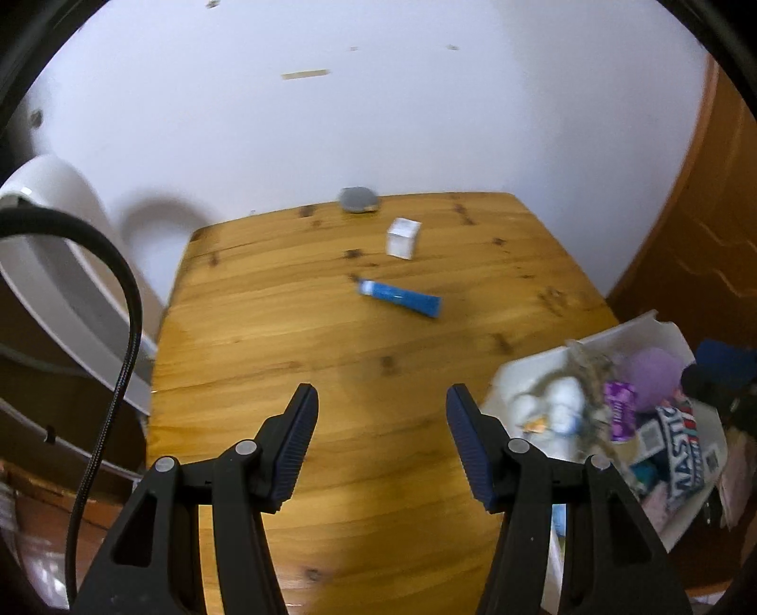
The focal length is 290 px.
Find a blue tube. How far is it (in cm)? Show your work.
Pixel: (400, 296)
Edge pixels: (357, 288), (440, 308)
Size in the image = √((440 − 357)² + (308 − 288)²) = 85 px
True size ≈ 10.1 cm
Distance = focal length × true size ÷ size in the image = 290 × 10.1 ÷ 85 = 34.5 cm
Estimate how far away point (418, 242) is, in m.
0.426
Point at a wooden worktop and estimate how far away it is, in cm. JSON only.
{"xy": [265, 379], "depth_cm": 28.3}
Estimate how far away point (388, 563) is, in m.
0.179
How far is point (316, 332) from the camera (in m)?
0.322
